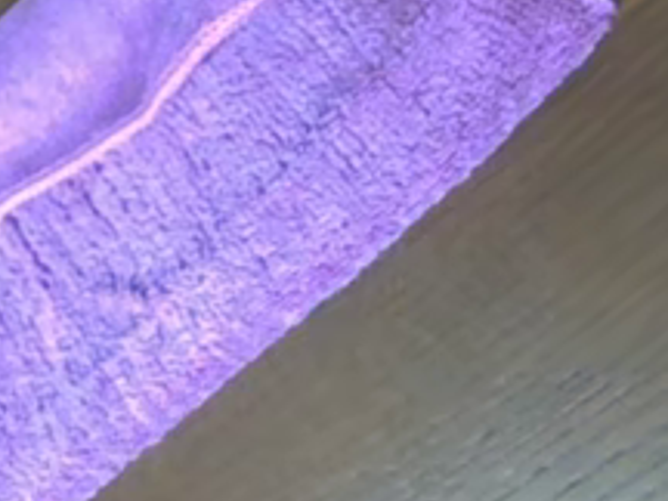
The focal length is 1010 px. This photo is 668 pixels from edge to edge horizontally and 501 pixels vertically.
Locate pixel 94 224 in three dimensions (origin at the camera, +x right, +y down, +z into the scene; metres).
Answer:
(-0.062, -0.007, 0.262)

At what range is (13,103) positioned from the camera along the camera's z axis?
266 millimetres

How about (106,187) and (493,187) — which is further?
(106,187)

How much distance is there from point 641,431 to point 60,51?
170 mm

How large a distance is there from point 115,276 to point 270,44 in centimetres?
7.4

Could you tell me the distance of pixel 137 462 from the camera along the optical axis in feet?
0.91

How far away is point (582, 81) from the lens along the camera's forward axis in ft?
0.73

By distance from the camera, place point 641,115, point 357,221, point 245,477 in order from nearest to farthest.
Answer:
point 641,115 < point 357,221 < point 245,477

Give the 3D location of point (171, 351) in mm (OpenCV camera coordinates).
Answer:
(-41, 25, 260)

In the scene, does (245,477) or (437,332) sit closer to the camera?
(437,332)

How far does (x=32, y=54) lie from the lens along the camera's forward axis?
263 millimetres

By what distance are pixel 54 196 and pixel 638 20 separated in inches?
6.03

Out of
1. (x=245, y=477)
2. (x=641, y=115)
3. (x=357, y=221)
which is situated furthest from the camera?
(x=245, y=477)

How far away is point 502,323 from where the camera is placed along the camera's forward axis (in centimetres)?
23.5

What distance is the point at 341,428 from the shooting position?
9.93 inches

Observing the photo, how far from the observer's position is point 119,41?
0.25 metres

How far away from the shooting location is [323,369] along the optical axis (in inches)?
9.97

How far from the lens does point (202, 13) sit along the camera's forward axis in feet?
0.78

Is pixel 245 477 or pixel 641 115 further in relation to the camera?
pixel 245 477

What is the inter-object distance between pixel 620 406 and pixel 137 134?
5.19 inches

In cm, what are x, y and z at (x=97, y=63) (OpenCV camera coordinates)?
(-6.1, -4.9, 25.6)

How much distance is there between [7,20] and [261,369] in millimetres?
118

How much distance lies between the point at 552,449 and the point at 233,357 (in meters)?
0.08
